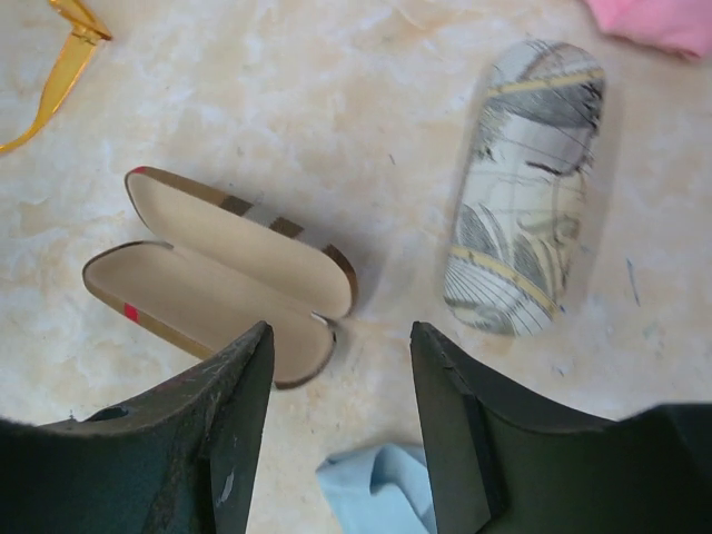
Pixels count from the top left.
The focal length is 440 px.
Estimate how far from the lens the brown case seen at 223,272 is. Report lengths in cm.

Roughly 29.0 centimeters from the viewpoint.

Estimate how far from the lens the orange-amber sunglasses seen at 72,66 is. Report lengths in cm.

Roughly 34.2 centimeters from the viewpoint.

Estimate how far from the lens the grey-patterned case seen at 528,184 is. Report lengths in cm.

Roughly 21.4 centimeters from the viewpoint.

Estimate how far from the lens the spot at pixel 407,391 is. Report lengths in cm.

Roughly 25.3 centimeters from the viewpoint.

